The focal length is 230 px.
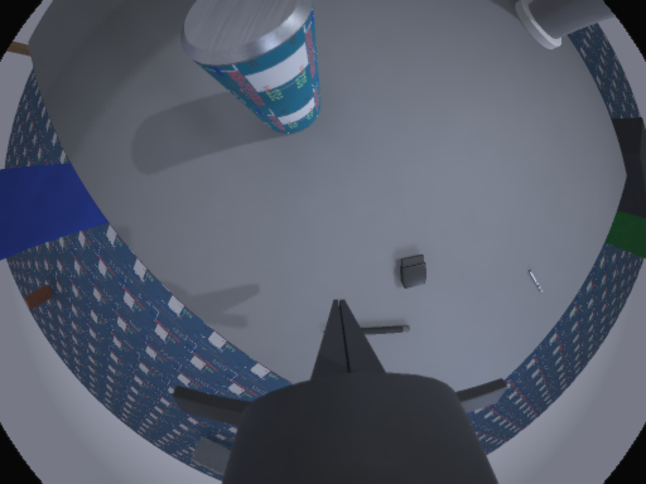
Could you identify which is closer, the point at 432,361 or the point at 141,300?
the point at 432,361

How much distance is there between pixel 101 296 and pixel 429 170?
2090 millimetres

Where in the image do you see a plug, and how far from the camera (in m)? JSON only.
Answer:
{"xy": [413, 271], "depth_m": 0.203}

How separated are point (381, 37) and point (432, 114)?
9.3cm

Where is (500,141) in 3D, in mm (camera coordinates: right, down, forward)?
(187, -106, 176)

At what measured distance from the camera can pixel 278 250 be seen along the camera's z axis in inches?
8.22

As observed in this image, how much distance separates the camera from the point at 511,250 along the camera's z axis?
0.21m

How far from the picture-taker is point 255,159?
0.19m

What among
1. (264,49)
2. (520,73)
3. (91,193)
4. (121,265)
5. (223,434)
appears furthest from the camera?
(223,434)

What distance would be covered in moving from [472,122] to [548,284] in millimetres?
259

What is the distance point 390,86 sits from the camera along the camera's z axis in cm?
16.9

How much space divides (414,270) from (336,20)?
25.9 centimetres

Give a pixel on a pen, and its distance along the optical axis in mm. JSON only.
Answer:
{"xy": [385, 329], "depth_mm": 222}

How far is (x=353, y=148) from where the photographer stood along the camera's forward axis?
18.5 cm

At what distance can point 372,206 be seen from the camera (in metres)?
0.20

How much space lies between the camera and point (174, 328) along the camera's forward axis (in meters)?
1.17

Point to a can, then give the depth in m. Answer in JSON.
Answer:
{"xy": [260, 56], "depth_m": 0.057}

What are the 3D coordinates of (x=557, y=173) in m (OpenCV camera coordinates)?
(0.306, -0.090, 0.179)

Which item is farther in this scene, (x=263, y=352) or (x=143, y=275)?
(x=143, y=275)

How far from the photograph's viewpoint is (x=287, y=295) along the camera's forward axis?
0.22 metres
